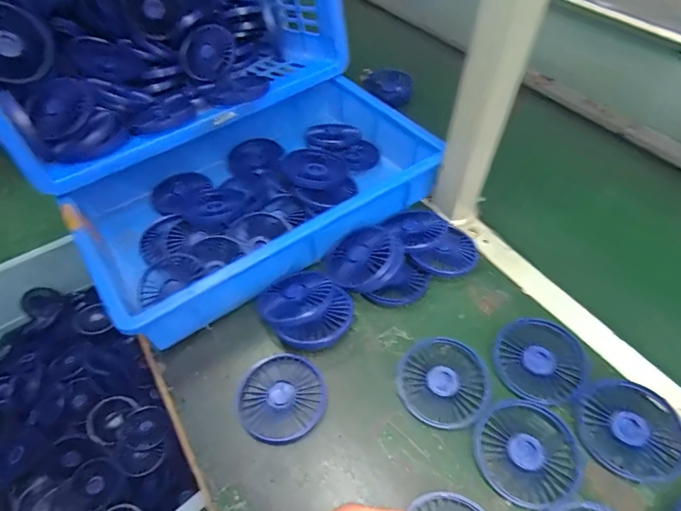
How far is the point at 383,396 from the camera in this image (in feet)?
1.381

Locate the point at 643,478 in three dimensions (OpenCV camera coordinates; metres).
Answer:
(0.262, 0.193, 0.364)

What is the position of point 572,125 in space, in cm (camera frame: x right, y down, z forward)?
(43.1, -24.2, 78.1)

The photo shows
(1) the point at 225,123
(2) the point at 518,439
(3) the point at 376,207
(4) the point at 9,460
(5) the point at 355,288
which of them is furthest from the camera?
(4) the point at 9,460

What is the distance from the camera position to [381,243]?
1.596 feet

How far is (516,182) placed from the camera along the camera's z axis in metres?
0.863

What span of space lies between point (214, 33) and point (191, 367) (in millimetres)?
519

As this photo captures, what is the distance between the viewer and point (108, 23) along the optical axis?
67.1cm

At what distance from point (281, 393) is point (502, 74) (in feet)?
1.253

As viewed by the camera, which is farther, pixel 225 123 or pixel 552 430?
pixel 225 123

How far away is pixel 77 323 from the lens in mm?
946

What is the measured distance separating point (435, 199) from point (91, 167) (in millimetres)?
439

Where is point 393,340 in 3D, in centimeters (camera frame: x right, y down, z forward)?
(5.8, 9.3, 46.2)

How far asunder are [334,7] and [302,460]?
1.959 ft

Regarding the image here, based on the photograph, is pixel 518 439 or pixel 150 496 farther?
pixel 150 496

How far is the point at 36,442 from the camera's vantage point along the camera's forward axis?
2.593 feet

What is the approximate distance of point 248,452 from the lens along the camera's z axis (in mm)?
392

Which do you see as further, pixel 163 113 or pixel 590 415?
pixel 163 113

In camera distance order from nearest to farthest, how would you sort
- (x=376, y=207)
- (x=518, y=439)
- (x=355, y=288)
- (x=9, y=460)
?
1. (x=518, y=439)
2. (x=355, y=288)
3. (x=376, y=207)
4. (x=9, y=460)

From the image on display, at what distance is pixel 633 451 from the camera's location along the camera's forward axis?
1.234ft

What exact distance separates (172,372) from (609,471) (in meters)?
0.429

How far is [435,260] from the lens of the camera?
0.495 m

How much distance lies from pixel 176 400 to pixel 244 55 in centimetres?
56.5
